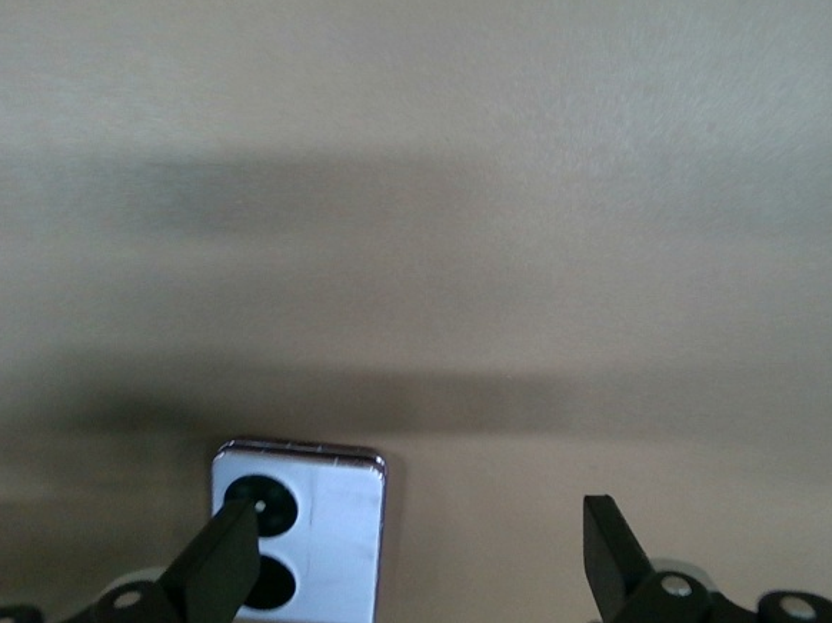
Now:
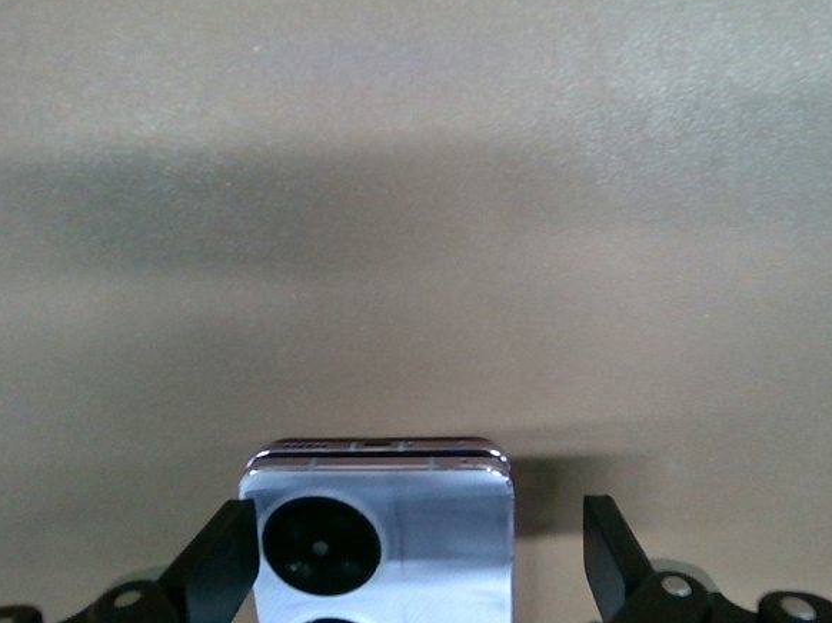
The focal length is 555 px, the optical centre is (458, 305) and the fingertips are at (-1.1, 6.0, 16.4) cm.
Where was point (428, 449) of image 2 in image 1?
[335, 451]
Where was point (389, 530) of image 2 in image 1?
[305, 501]
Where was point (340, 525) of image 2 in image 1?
[275, 494]
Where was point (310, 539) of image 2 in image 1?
[255, 500]
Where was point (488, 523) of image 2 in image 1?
[366, 503]
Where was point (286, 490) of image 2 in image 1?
[243, 469]
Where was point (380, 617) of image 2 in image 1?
[293, 556]
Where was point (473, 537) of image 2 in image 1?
[357, 511]
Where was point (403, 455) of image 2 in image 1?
[319, 454]
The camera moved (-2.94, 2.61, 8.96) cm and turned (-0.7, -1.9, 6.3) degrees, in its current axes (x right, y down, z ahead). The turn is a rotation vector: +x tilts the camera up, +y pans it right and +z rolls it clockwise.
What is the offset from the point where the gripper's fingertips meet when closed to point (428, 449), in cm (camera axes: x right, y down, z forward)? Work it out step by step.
Same point in image 1: (335, 451)
Lens distortion: small
Without the rotation = (335, 451) rotated by (0.7, 1.9, -6.3) degrees = (371, 454)
Shift in x = 371 − 428 = -57 px
Pixels from centre = 371 − 458 = -87 px
Depth = (focal length × move right − pixels from centre × move ahead) ÷ shift = (555 × (-2.94) − (-87) × 8.96) ÷ (-57) = (-1631.7 − (-779.52)) ÷ (-57) = -852.18 ÷ (-57) = 15.0 cm
Right of the camera = (x − centre x) × depth ÷ focal length = (428 − 458) × 15.0 ÷ 555 = -0.8 cm
Down from the camera = (y − centre y) × depth ÷ focal length = (449 − 305) × 15.0 ÷ 555 = 3.9 cm
From the fingertips = (right, down, depth) − fingertips = (-0.8, 3.9, 15.0) − (-1.1, 6.0, 16.4) = (0.3, -2.1, -1.4) cm
Is that point where the fingertips would close? no
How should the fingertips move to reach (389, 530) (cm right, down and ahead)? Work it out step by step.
Same point in image 1: (305, 501)
Lens distortion: small
Without the rotation = (305, 501) rotated by (0.7, 1.9, -6.3) degrees = (347, 506)
Shift in x = 347 − 389 = -42 px
Pixels from centre = 347 − 458 = -111 px
Depth = (focal length × move right − pixels from centre × move ahead) ÷ shift = (555 × (-2.94) − (-111) × 8.96) ÷ (-42) = (-1631.7 − (-994.56)) ÷ (-42) = -637.14 ÷ (-42) = 15.2 cm
Right of the camera = (x − centre x) × depth ÷ focal length = (389 − 458) × 15.2 ÷ 555 = -1.9 cm
Down from the camera = (y − centre y) × depth ÷ focal length = (530 − 305) × 15.2 ÷ 555 = 6.2 cm
From the fingertips = (right, down, depth) − fingertips = (-1.9, 6.2, 15.2) − (-1.1, 6.0, 16.4) = (-0.8, 0.2, -1.2) cm
Is that point where the fingertips would close? yes
